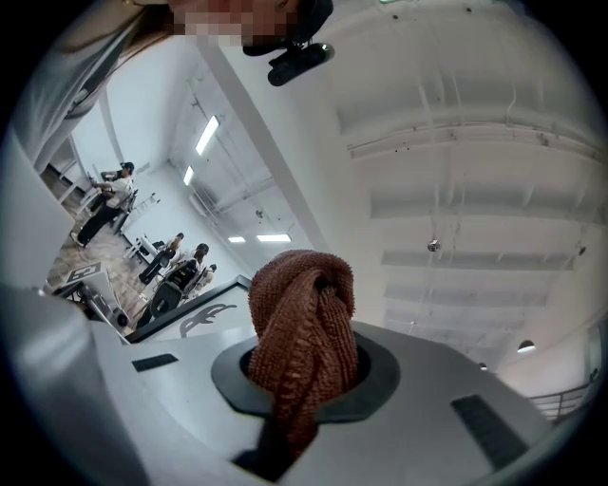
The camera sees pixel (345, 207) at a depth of 2.09 meters.
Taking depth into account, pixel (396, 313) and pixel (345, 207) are 4.69 meters apart.
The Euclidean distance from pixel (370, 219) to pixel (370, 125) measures 1.67 meters.
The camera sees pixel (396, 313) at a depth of 4.43 meters.
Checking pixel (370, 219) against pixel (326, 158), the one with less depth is pixel (326, 158).
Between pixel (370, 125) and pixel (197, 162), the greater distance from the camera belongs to pixel (197, 162).
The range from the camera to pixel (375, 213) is 2.56 meters.
